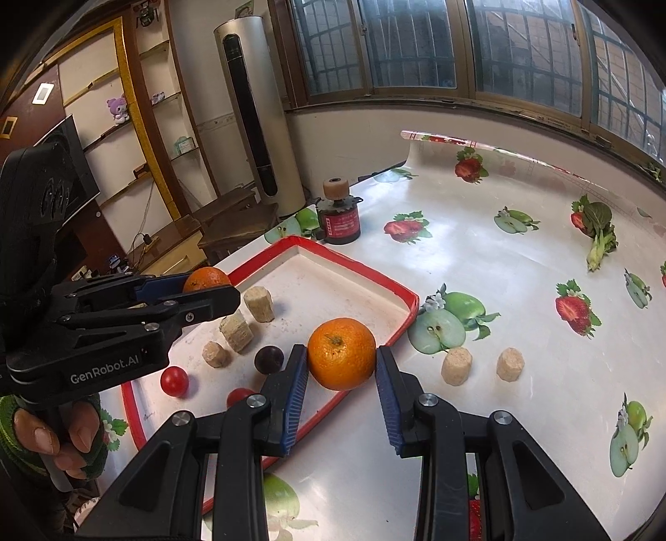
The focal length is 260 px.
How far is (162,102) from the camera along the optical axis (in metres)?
1.168

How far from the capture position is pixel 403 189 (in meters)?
0.459

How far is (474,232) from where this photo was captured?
1.116ft

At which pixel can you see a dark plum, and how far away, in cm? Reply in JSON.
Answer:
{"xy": [269, 359], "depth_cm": 21.8}

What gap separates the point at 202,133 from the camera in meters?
1.555

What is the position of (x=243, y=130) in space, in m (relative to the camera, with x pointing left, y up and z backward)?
(0.693, 1.126, -1.511)

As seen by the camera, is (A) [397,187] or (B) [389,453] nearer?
(B) [389,453]

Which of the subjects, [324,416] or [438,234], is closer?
[324,416]

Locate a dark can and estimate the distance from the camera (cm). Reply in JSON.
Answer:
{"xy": [338, 223], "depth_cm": 34.0}

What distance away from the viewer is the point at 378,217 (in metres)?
0.404

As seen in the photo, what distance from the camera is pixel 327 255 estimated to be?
310 millimetres

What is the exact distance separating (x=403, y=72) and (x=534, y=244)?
1.502 meters

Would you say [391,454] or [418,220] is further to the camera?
[418,220]

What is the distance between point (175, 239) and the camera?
4.912 ft

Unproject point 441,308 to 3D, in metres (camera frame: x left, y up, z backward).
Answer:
(-0.108, -0.023, -0.256)

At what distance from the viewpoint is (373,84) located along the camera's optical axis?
4.109ft

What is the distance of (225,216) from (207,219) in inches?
6.19

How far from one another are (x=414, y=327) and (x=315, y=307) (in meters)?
0.108

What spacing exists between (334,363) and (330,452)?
114mm
